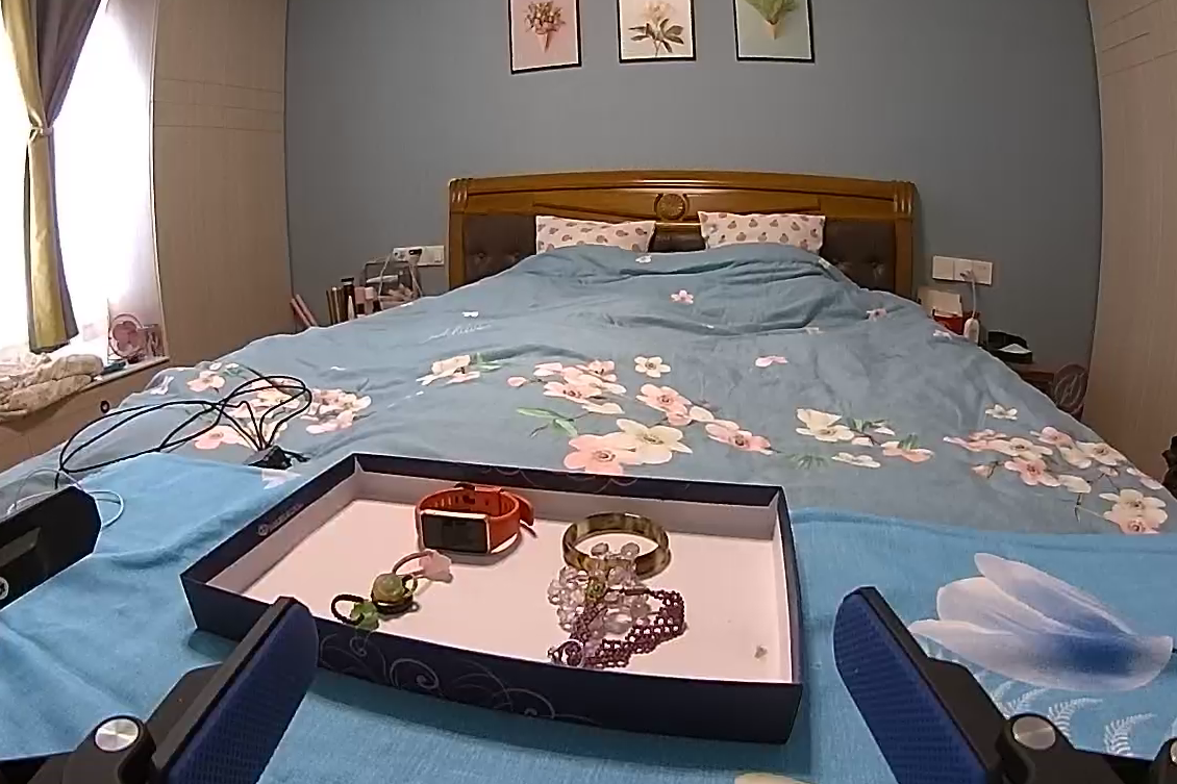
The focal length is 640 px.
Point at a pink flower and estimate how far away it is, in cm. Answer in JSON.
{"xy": [589, 452], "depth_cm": 65.4}
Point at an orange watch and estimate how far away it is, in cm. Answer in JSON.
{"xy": [473, 519], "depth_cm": 36.1}
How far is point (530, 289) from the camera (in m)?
1.903
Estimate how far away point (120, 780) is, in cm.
5.2
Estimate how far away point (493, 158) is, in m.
2.434
